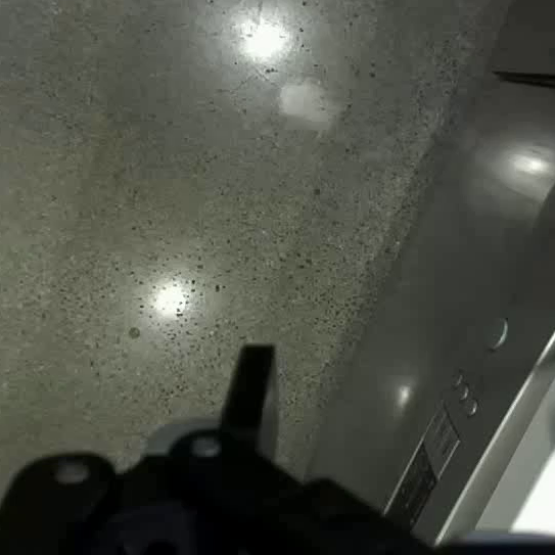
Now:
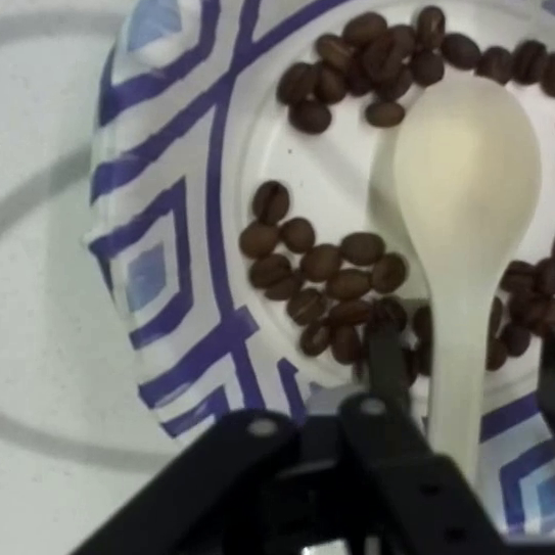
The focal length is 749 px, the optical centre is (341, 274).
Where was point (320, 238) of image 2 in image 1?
out of view
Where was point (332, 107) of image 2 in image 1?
out of view
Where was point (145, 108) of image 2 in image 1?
out of view
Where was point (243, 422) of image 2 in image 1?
on the gripper
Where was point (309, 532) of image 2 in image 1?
on the gripper
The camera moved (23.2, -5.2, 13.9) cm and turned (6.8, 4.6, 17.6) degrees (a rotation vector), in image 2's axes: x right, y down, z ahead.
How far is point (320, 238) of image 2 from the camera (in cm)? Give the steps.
Same point in image 1: out of view, so can't triangulate
Depth by eye ≈ 18.4 cm
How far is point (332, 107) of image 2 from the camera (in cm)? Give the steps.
Same point in image 1: out of view, so can't triangulate
Depth by eye ≈ 17.9 cm
